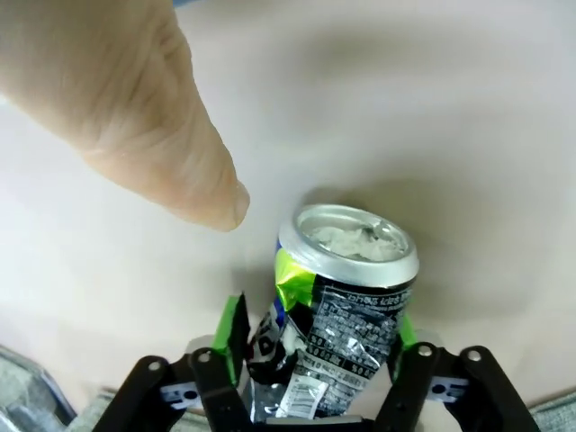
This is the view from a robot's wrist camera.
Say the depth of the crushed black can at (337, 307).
Around 10.4 cm.
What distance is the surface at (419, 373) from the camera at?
Depth: 8.6 cm.
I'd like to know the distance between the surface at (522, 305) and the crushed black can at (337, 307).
About 10.4 cm.
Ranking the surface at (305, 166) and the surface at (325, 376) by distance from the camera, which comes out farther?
It's the surface at (305, 166).
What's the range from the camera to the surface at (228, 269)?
It's 16.1 cm away.
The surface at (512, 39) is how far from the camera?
Around 9.6 cm.
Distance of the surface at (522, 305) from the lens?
Around 13.0 cm.
